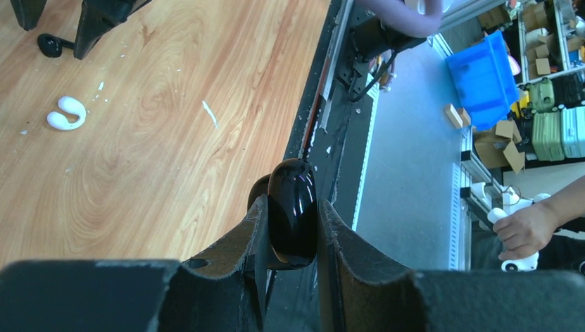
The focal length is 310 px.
### Is it the spot at pixel (529, 50) or the glossy black pebble-shaped charging case seen at (292, 216) that's closer to the camera?
glossy black pebble-shaped charging case seen at (292, 216)

### Quick one: depth of the blue bin seen at (483, 75)? Give it in cm. Roughly is fine.
81

### Where along the depth axis is the spot at pixel (560, 173), counting from the camera? Give it in cm. Roughly is fine.
332

